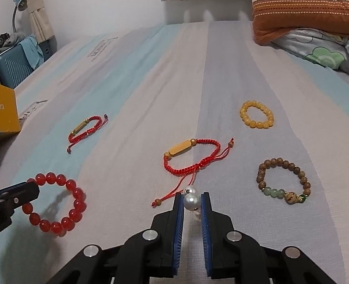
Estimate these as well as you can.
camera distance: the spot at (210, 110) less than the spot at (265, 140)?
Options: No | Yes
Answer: No
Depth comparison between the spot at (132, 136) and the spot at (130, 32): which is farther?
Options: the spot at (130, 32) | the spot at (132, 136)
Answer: the spot at (130, 32)
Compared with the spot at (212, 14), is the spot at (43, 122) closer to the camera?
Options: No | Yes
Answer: Yes
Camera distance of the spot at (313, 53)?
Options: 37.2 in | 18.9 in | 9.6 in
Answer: 18.9 in
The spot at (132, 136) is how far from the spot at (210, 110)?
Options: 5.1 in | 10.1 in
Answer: 5.1 in
